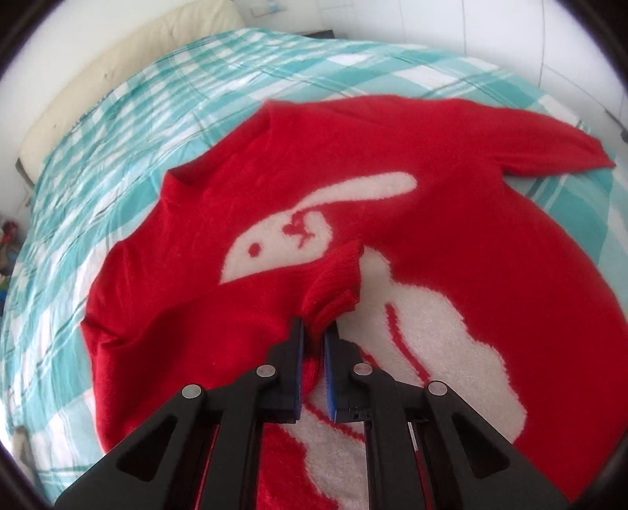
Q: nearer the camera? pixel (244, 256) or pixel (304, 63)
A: pixel (244, 256)
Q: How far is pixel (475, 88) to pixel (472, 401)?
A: approximately 386 mm
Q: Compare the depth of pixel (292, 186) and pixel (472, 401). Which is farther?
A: pixel (292, 186)
